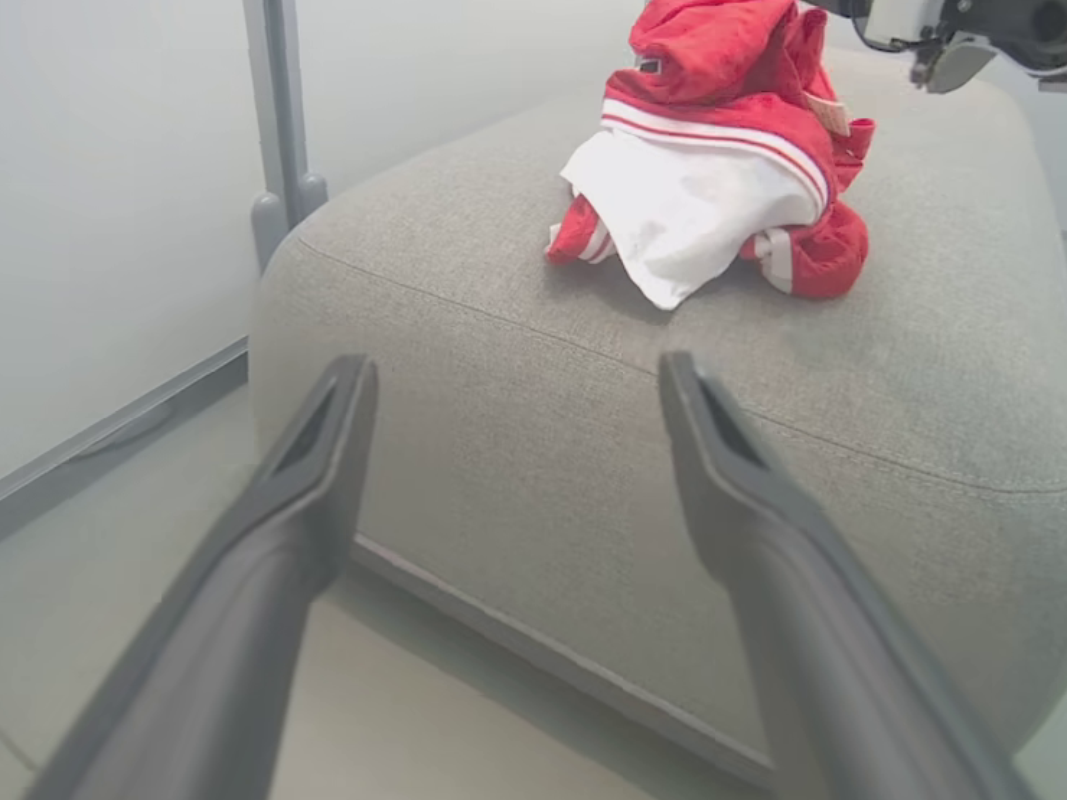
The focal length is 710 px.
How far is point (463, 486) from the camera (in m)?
0.45
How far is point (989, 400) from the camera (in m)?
0.36
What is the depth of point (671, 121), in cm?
41.8
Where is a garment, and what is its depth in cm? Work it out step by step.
Position in the image: (720, 163)
Endpoints: (606, 96), (861, 221)
Size in pixels = sqrt((861 - 606)^2 + (221 - 96)^2) = 284 px
Real size ≈ 16.9 cm
Depth = focal length * real size / size in pixels = 710 * 16.9 / 284 = 42.2 cm
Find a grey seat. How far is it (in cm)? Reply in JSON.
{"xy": [911, 387], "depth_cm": 36.1}
